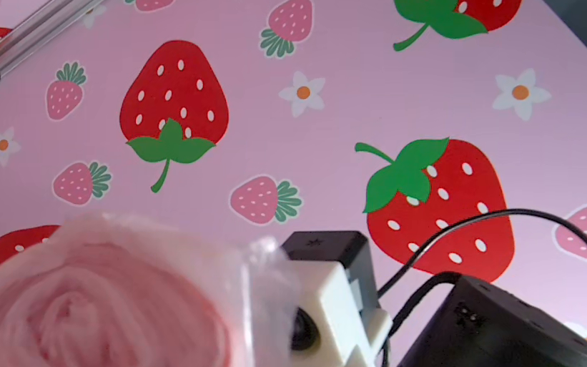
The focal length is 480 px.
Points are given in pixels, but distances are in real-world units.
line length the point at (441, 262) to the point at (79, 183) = 0.510 meters.
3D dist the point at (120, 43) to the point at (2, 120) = 0.227 meters.
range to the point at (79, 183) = 0.679 meters.
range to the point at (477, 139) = 0.729 meters.
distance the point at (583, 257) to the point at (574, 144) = 0.130 meters.
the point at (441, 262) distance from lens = 0.700 meters.
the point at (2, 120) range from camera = 0.691 meters.
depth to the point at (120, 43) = 0.727 meters.
